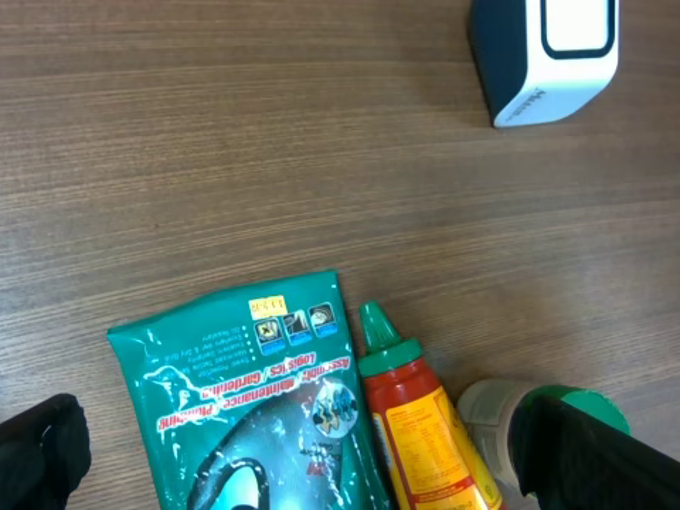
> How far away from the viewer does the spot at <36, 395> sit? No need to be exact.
236 mm
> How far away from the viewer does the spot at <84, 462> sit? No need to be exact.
92 mm
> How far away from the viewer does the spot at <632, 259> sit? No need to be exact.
411 mm
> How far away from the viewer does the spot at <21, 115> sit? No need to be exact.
259 mm
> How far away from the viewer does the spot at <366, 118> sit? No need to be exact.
342 mm
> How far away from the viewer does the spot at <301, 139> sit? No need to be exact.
320 mm
